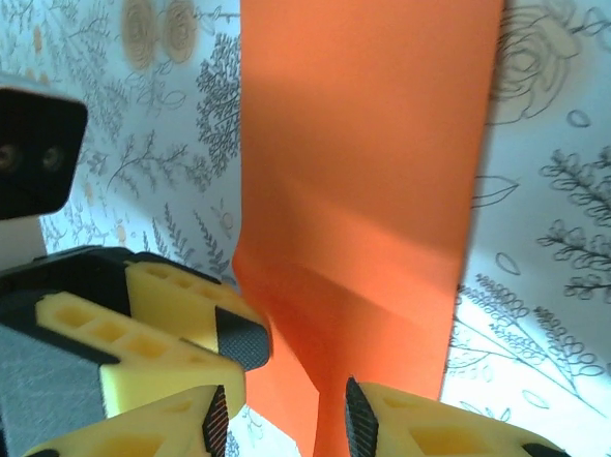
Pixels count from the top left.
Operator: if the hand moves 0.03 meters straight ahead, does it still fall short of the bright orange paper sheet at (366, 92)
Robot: yep
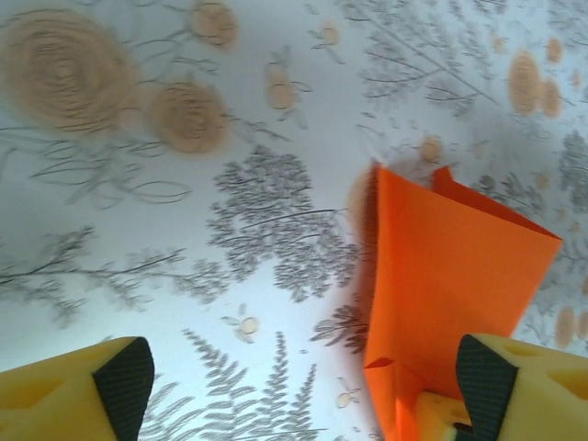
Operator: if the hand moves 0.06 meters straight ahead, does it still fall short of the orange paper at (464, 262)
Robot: yep
